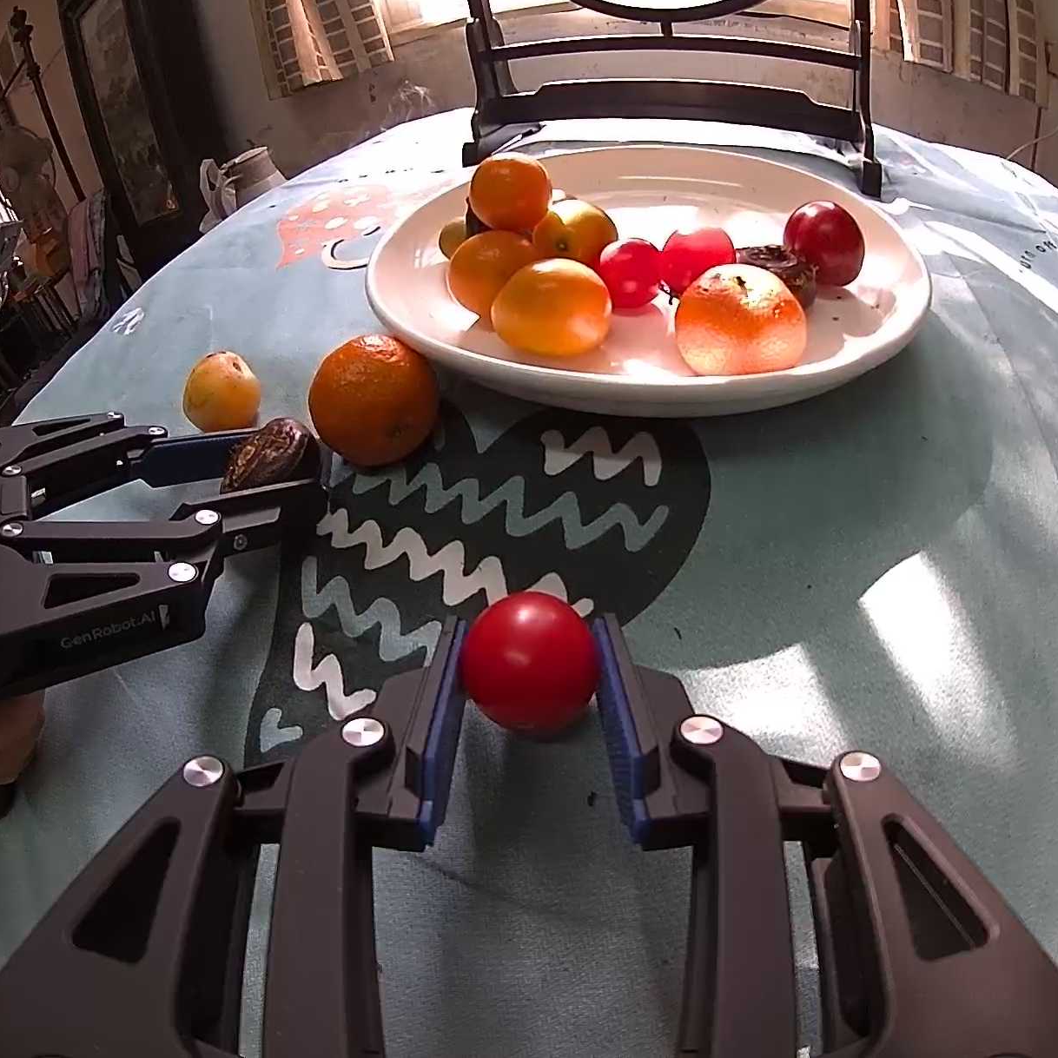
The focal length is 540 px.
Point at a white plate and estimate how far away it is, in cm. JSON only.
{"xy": [657, 189], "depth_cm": 29.0}
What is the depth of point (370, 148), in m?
0.527
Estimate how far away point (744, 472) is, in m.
0.157
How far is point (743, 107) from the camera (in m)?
0.351
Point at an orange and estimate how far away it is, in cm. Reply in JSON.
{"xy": [372, 397], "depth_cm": 16.4}
